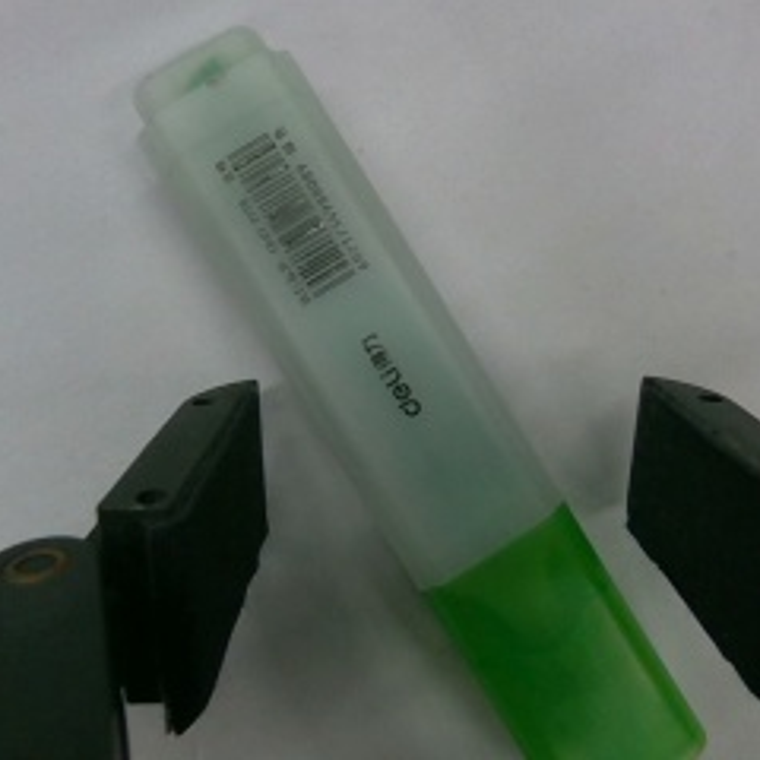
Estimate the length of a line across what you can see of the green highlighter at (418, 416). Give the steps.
True size ≈ 2.3 cm
Edge pixels: (345, 462), (485, 376)
Size in pixels = sqrt((485 - 345)^2 + (462 - 376)^2) = 164 px
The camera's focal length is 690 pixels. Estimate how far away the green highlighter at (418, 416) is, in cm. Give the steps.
Distance from the camera = focal length * true size / size in pixels = 690 * 2.3 / 164 = 9.7 cm
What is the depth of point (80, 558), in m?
0.065
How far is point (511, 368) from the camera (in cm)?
11.2
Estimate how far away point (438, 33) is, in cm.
11.3
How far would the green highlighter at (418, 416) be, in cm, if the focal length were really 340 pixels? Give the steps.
Distance from the camera = focal length * true size / size in pixels = 340 * 2.3 / 164 = 4.8 cm
